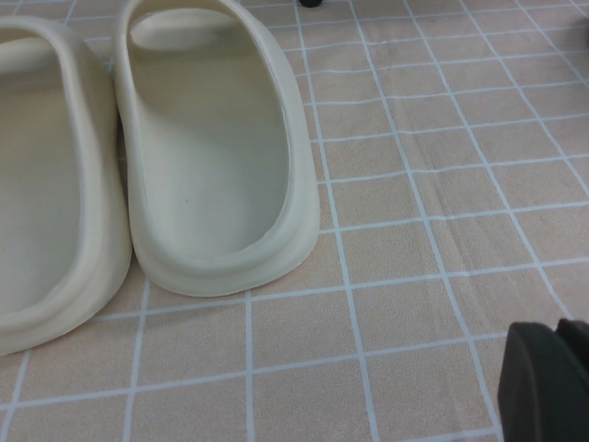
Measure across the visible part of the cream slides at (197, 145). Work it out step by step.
Physical size ≈ 9.4 cm
Endpoints: (126, 153), (306, 133)
Size in pixels = √((306 − 126)² + (153 − 133)²) = 181 px
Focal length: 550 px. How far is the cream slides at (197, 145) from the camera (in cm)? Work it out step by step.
Depth = focal length × physical size ÷ size in pixels = 550 × 9.4 ÷ 181 = 28.6 cm
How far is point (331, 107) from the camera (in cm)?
37.3
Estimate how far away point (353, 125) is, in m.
0.359
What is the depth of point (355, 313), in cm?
25.7
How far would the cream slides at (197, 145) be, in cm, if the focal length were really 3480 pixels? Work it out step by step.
Depth = focal length × physical size ÷ size in pixels = 3480 × 9.4 ÷ 181 = 180.7 cm
